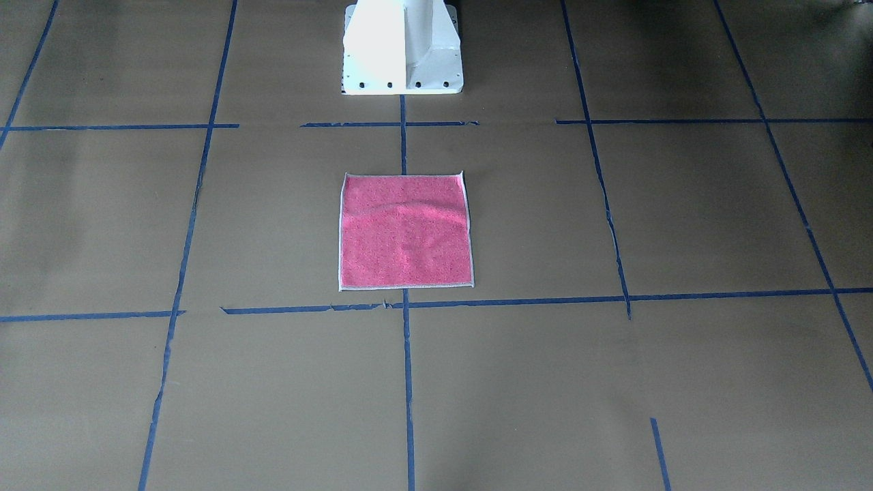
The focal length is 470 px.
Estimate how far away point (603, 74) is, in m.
1.076
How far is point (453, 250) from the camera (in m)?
0.882
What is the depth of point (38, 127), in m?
0.956
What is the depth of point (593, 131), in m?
1.011
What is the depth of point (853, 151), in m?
1.019
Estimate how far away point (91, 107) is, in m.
0.977
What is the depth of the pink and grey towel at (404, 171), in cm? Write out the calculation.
Edge pixels: (346, 172), (461, 170)
Physical size ~ 23.0 cm
Size in pixels = sqrt((461 - 346)**2 + (172 - 170)**2) = 115 px
Distance = focal length * physical size / size in pixels = 470 * 23.0 / 115 = 94.0 cm
